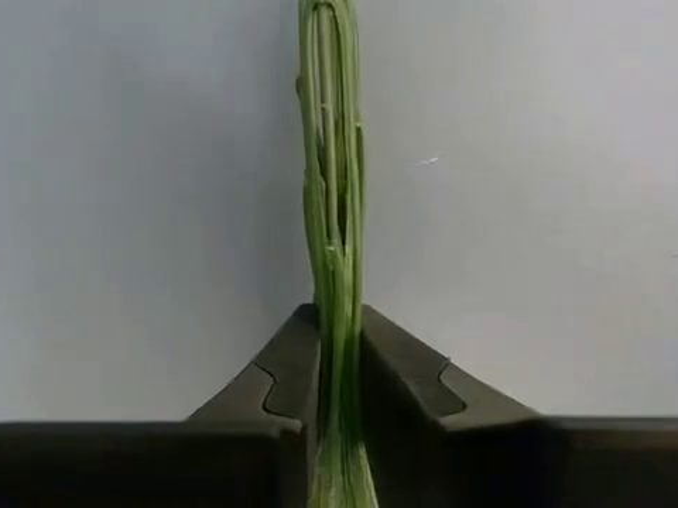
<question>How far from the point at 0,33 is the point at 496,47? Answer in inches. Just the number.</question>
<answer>4.8</answer>
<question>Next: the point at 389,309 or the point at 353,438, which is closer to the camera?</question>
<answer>point at 353,438</answer>
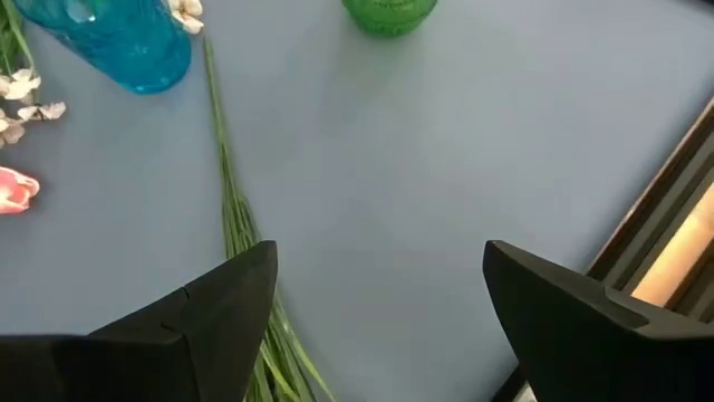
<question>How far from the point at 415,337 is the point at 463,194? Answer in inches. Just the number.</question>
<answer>4.2</answer>
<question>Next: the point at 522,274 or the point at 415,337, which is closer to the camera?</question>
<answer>point at 522,274</answer>
